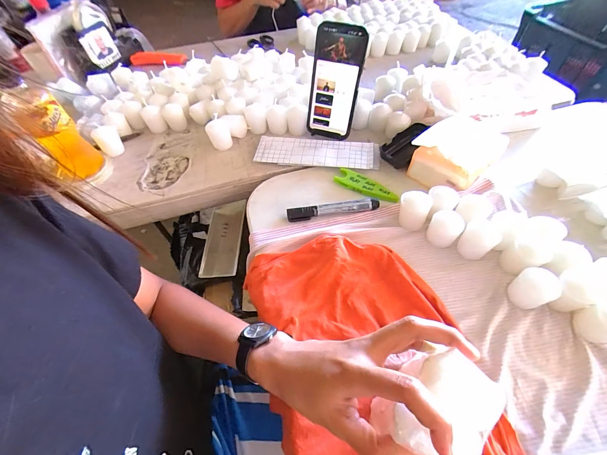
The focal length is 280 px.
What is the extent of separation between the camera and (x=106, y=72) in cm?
64.1

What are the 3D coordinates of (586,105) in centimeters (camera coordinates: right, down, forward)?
(58.5, -25.2, 57.8)

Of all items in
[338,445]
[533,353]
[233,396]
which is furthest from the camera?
[233,396]

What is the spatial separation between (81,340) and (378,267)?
0.298 meters

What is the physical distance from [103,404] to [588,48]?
69.73 inches

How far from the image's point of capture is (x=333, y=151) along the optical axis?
0.475m

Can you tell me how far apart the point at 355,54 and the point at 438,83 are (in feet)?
0.643

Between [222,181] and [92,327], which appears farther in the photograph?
[222,181]

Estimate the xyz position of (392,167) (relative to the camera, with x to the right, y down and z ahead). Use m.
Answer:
(0.149, -0.101, 0.470)

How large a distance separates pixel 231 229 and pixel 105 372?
2.659 feet

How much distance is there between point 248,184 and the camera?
1.560 ft

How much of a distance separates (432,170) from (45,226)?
0.450 meters

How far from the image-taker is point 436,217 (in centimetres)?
36.3

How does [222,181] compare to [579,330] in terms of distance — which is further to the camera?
[222,181]

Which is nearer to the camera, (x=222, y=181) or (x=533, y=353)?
(x=533, y=353)

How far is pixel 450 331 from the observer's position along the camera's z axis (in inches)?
8.21

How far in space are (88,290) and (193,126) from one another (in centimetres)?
42.0

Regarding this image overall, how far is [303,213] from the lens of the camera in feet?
1.354

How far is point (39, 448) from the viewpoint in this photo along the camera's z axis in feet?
0.534

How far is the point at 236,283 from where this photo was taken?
794 millimetres

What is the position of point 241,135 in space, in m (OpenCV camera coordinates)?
(-0.116, -0.170, 0.519)

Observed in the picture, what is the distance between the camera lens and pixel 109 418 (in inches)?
8.16

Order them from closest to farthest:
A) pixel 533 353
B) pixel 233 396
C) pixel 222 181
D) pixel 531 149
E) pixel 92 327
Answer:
pixel 92 327 < pixel 533 353 < pixel 233 396 < pixel 222 181 < pixel 531 149
